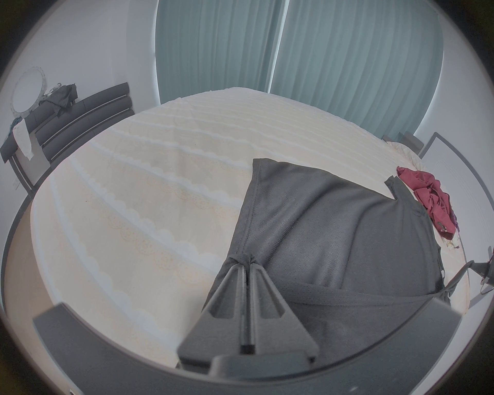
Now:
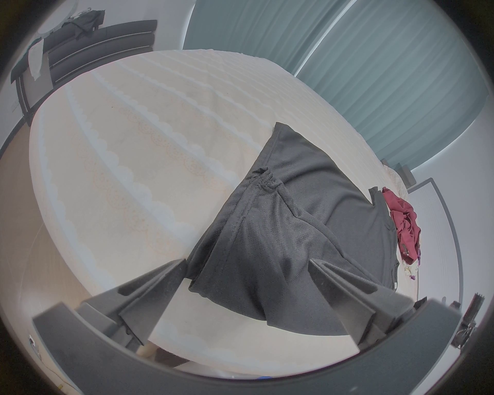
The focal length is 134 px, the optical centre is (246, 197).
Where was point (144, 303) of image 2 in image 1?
on the gripper
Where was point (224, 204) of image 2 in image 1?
[205, 300]
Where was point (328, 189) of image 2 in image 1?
[339, 216]
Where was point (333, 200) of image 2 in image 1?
[349, 228]
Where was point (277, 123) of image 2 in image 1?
[254, 161]
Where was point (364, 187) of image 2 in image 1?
[379, 183]
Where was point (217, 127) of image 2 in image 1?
[185, 196]
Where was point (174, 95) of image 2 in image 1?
[139, 169]
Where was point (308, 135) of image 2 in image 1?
[297, 154]
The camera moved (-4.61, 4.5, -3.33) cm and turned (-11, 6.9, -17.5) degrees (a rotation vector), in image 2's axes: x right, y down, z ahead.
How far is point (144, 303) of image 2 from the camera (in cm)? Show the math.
Match in image 1: it moves with the camera, so can't triangulate
Estimated depth ≈ 4.4 cm
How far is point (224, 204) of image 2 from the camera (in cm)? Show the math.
Match in image 1: (205, 300)
Lens distortion: too large to triangulate
Estimated depth ≈ 13.5 cm
